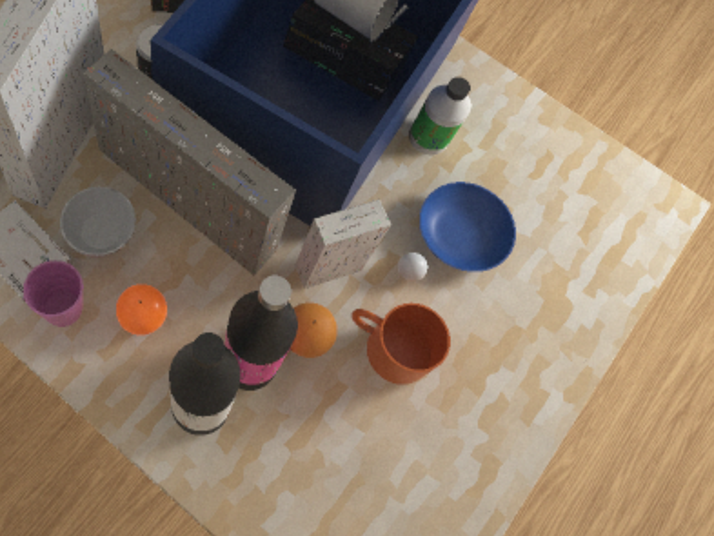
camera-to-cup at x=357, y=0 distance	1.03 meters
closest between the box at x=188, y=162 and the bottle at x=440, y=117	The box
farther from lens, the spot at pixel x=215, y=24 or the spot at pixel x=482, y=42	The spot at pixel x=482, y=42
the spot at pixel x=362, y=109 distance from viewpoint	1.16 meters
measured distance the cup at x=357, y=0 to the bottle at x=440, y=117	0.20 meters
the spot at pixel x=213, y=404 depth (from camera)	0.77 meters
Euclidean the box at x=188, y=162–the spot at pixel x=213, y=404	0.29 meters
3D distance between the spot at pixel x=482, y=42 and the spot at pixel x=389, y=340	1.48 meters
